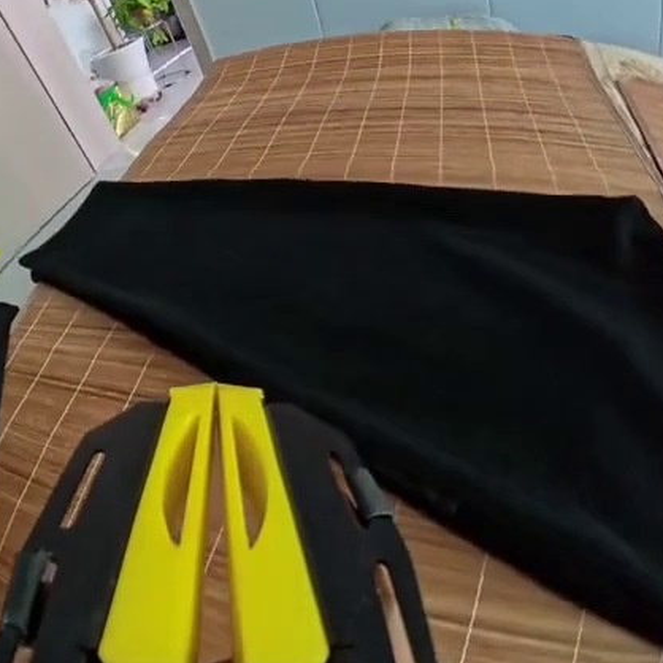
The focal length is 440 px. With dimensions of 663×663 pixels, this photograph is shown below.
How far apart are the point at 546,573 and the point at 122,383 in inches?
17.52

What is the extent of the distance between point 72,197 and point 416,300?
248.1 cm

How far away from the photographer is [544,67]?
813mm

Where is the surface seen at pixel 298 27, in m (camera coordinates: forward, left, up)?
(1.602, 0.064, 1.227)

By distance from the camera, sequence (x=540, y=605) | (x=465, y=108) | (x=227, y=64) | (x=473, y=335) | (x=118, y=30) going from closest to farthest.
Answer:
(x=540, y=605) < (x=473, y=335) < (x=465, y=108) < (x=227, y=64) < (x=118, y=30)

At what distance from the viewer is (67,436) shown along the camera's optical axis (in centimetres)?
41.5

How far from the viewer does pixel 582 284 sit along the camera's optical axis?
1.339ft

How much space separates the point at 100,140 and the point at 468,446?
2.835 m

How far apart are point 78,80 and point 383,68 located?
2.252 m

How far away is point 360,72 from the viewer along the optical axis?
88.1 cm

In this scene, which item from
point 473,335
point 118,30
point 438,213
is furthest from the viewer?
point 118,30

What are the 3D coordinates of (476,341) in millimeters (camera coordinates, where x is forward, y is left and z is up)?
(395, -130, -6)

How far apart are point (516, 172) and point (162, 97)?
3.298 m

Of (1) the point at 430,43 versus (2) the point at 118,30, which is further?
(2) the point at 118,30

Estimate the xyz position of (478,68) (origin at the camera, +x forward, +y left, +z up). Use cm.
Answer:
(82.6, -31.7, 53.2)

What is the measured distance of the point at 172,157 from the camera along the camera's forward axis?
0.779m

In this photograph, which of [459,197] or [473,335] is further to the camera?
[459,197]

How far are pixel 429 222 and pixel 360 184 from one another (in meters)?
0.120

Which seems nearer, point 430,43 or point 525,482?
point 525,482

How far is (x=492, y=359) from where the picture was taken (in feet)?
1.250

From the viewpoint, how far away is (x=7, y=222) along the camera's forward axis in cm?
190.1

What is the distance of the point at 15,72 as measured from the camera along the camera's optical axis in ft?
5.903

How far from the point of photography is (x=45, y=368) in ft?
1.597
